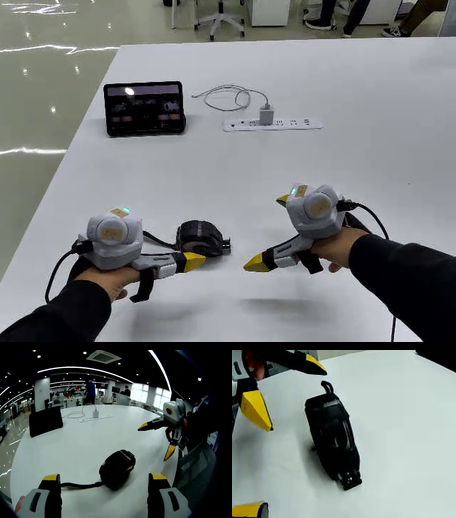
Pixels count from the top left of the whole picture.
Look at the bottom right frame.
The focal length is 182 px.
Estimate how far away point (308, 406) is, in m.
0.194
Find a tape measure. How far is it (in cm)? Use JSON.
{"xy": [333, 436], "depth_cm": 18.5}
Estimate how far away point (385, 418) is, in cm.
30.4
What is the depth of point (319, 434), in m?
0.187
